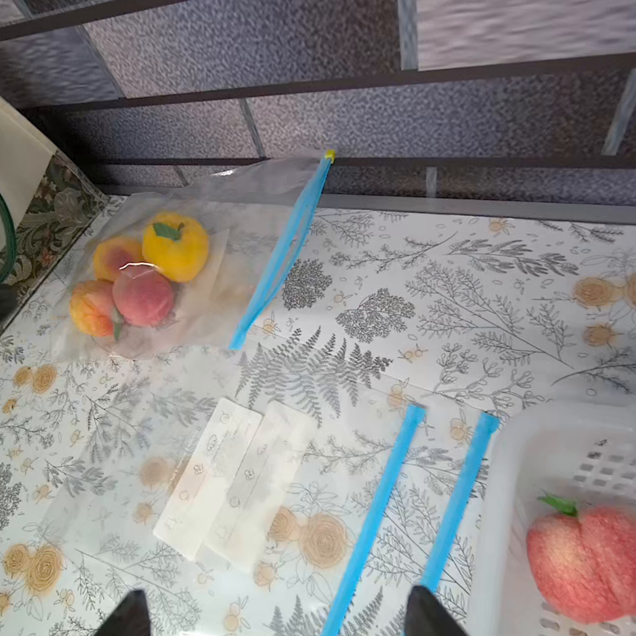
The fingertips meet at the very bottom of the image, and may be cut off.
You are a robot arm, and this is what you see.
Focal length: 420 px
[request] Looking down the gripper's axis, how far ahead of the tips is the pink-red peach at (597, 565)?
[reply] 103 millimeters ahead.
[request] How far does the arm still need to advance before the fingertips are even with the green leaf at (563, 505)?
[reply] That'd be 136 millimeters.
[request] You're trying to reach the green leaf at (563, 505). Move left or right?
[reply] For the green leaf at (563, 505), it's right.
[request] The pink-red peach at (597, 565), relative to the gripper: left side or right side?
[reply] Right, no doubt.
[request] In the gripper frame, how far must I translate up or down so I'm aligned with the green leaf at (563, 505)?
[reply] It's 96 millimeters down.
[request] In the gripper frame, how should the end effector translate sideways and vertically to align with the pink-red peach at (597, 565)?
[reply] You'd move 180 millimeters right and 107 millimeters down.
